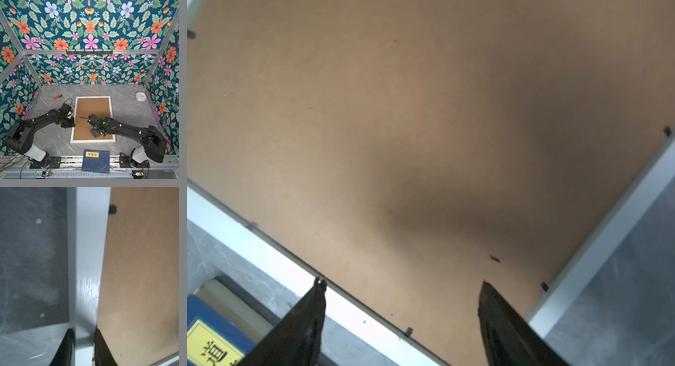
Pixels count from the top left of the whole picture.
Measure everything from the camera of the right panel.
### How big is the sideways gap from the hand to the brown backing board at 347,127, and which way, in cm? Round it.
Left 3 centimeters

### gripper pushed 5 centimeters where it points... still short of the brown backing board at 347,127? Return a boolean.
True

